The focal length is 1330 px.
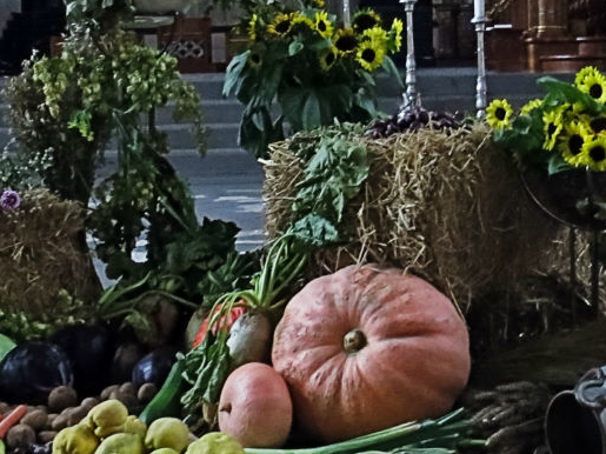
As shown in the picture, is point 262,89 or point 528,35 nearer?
point 262,89

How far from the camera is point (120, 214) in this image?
15.9 feet

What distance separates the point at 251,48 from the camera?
186 inches

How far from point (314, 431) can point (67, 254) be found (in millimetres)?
1410

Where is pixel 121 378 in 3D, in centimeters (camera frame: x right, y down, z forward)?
(-58, 48, 431)

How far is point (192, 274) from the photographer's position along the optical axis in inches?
184

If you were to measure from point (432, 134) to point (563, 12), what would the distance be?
299 inches

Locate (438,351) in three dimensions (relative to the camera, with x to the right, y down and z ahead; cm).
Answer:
(36, 33, 362)

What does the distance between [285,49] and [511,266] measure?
118cm

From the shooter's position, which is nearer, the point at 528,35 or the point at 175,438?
the point at 175,438

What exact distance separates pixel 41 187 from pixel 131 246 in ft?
1.33

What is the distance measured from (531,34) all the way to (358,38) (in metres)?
6.63

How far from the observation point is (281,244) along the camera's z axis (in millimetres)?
3946

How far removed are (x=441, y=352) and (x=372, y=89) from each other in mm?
1481

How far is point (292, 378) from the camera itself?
3685 mm

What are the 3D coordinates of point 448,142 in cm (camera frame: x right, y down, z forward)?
(42, -24, 386)

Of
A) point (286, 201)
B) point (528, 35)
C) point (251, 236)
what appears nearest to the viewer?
point (286, 201)

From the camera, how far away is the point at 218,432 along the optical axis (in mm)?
3615

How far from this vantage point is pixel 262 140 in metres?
4.78

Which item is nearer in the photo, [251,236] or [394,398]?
[394,398]

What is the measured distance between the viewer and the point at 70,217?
4.66 m

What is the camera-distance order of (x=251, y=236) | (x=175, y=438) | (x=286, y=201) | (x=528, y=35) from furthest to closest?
(x=528, y=35) > (x=251, y=236) > (x=286, y=201) > (x=175, y=438)

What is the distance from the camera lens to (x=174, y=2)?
4796mm
